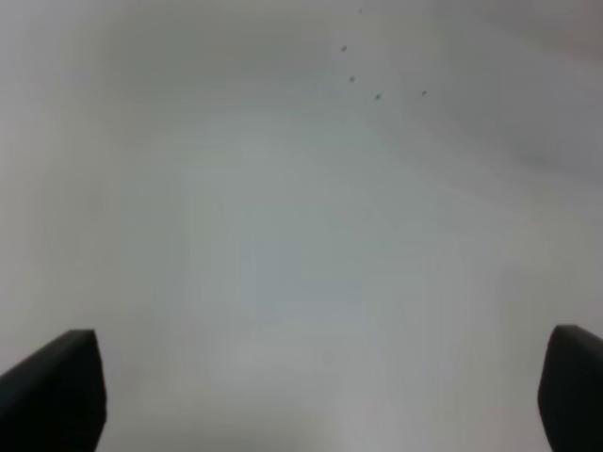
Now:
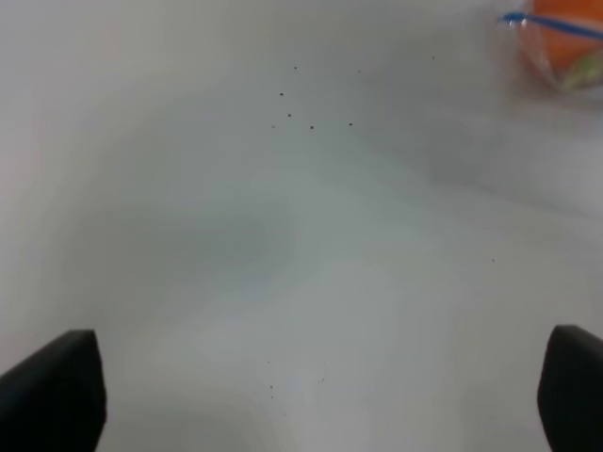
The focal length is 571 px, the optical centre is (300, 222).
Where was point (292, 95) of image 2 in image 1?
[338, 60]
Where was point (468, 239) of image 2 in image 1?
[549, 253]
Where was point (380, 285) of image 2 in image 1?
[441, 308]
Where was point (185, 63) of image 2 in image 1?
[204, 16]
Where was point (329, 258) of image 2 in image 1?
[383, 275]
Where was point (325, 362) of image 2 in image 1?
[378, 394]
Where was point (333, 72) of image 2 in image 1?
[390, 27]
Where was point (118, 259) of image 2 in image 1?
[146, 274]
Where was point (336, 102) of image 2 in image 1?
[394, 69]
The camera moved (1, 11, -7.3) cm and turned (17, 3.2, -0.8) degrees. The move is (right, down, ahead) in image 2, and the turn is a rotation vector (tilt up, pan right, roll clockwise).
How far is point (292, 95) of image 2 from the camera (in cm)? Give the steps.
Match in image 1: (338, 60)
Lens distortion: small
Corrected for the turn = (338, 60) rotated by (-17, -3.2, 0.8) degrees = (306, 234)
Shift in y = 234 - 95 = 139 px
Pixels from centre = 234 - 222 = 12 px
Depth = (focal length * move down - pixels from centre * move ahead) / shift = (571 * 11 - 12 * (-7.3)) / 139 = (6281 - (-87.6)) / 139 = 6368.6 / 139 = 45.8 cm
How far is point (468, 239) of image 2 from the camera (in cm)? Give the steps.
Match in image 1: (549, 253)
Lens distortion: small
Corrected for the turn = (549, 253) rotated by (-17, -3.2, 0.8) degrees = (524, 432)
Shift in y = 432 - 239 = 193 px
Pixels from centre = 432 - 222 = 210 px
Depth = (focal length * move down - pixels from centre * move ahead) / shift = (571 * 11 - 210 * (-7.3)) / 193 = (6281 - (-1533)) / 193 = 7814 / 193 = 40.5 cm
